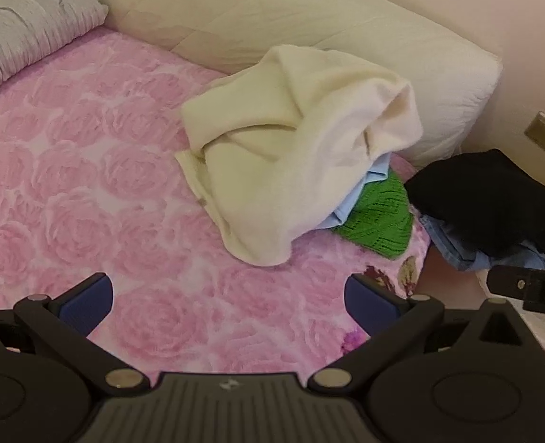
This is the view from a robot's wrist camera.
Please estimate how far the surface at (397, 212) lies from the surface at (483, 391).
about 52.6 cm
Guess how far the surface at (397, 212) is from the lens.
about 55.3 cm
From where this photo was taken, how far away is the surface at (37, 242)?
about 46.6 cm
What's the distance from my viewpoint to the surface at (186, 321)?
about 45.3 cm
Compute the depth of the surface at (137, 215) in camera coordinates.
about 52.9 cm
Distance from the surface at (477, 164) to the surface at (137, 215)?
about 66.9 cm
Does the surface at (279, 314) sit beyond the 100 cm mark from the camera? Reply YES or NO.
NO
